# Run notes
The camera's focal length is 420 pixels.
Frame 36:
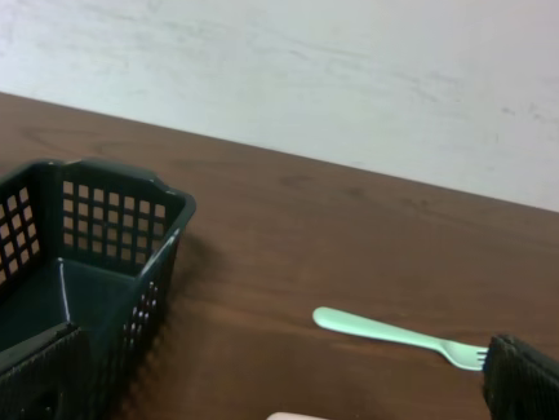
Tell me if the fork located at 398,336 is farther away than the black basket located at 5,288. yep
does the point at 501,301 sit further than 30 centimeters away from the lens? yep
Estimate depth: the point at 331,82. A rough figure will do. 56 centimeters
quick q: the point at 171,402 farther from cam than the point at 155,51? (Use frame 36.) nope
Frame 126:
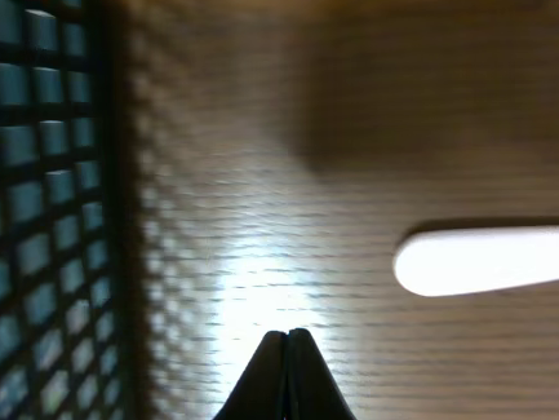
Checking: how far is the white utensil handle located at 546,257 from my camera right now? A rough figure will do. 14 centimeters
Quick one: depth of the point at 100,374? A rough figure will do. 14 centimeters
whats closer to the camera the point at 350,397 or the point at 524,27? the point at 524,27
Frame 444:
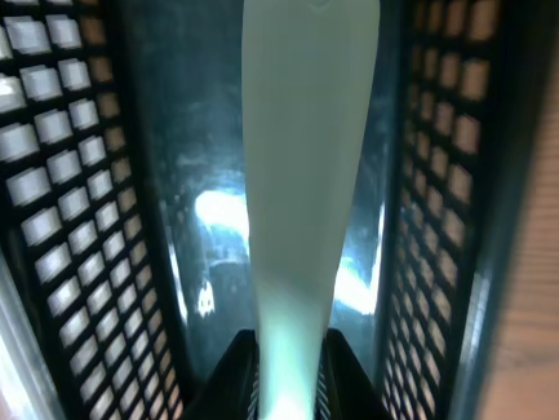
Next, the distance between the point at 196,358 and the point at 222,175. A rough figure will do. 11 centimeters
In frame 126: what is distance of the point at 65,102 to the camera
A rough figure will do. 11 centimeters
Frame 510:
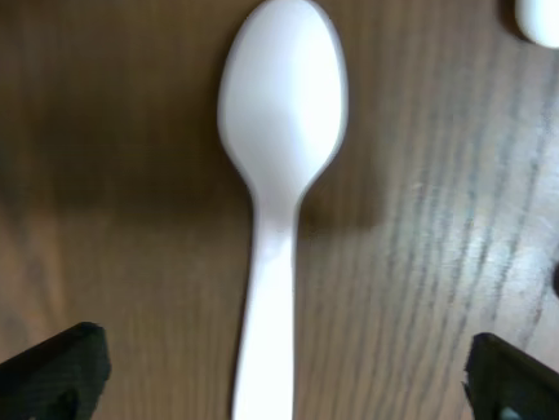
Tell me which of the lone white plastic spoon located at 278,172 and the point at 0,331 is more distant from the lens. the point at 0,331
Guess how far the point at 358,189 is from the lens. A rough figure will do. 13 centimeters
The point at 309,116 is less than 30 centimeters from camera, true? yep
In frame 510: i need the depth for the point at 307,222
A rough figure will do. 13 centimeters
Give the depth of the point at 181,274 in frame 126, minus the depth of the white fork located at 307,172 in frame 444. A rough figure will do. 8 centimeters
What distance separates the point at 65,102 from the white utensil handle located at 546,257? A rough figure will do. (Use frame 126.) 16 centimeters
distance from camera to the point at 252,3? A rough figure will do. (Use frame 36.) 51 centimeters
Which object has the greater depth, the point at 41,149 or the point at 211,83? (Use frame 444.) the point at 211,83
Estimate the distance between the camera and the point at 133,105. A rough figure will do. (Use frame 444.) 16 centimeters
